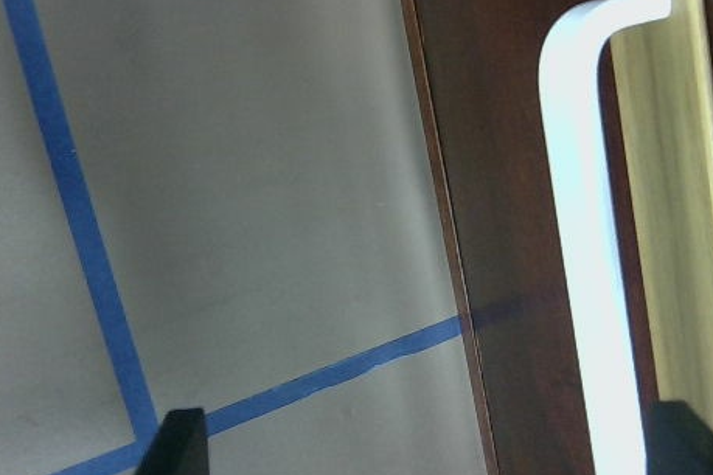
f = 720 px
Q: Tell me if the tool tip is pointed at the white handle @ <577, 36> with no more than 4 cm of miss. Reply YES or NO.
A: NO
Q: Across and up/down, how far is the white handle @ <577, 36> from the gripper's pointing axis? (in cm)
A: right 3.5 cm, up 8.5 cm
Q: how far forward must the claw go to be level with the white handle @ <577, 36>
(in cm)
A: 1.1 cm
